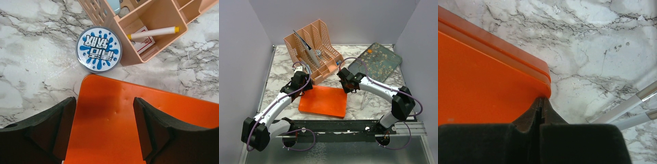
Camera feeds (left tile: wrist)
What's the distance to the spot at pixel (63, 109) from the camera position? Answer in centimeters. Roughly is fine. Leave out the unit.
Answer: 11
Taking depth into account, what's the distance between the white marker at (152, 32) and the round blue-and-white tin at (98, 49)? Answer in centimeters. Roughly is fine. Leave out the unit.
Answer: 9
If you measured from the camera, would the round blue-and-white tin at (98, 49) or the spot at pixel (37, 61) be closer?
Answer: round blue-and-white tin at (98, 49)
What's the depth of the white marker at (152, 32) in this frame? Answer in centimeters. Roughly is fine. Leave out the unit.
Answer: 21
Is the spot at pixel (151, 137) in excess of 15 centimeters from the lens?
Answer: no
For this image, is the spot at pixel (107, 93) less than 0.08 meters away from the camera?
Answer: no
